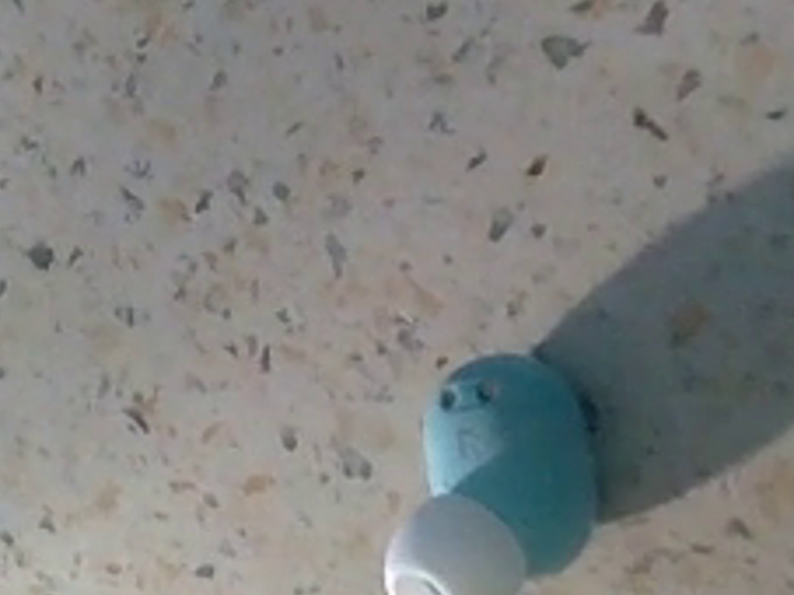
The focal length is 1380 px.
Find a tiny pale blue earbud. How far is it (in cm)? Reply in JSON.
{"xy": [512, 509], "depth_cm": 12.2}
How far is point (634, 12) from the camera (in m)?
0.133
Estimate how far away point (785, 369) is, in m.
0.125
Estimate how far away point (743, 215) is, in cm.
12.7
